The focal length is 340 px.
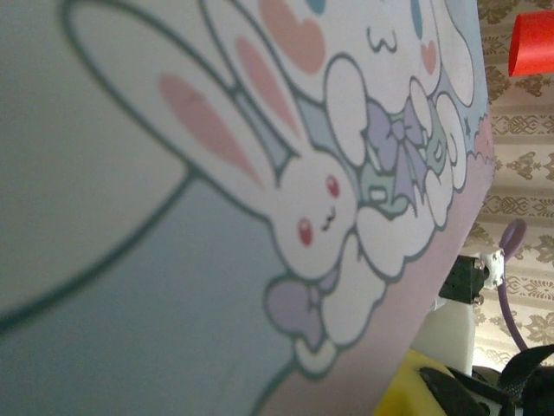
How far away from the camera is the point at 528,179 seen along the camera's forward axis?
0.571m

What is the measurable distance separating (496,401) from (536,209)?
547mm

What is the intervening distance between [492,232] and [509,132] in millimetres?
178

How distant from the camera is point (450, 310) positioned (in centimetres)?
17.1

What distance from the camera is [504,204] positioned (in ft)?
1.927

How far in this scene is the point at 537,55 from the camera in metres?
0.443

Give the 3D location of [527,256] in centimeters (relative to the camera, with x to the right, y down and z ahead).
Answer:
(42.6, 8.3, 57.4)

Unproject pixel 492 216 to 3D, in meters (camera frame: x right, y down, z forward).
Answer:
(0.380, 0.014, 0.596)

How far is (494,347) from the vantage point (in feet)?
1.951

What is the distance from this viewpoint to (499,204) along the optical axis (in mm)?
591

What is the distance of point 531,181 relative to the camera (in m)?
0.569

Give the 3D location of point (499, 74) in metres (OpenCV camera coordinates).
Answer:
(0.387, -0.236, 0.586)

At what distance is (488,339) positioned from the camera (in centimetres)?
59.9

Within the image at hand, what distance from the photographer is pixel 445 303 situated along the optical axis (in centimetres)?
17.1
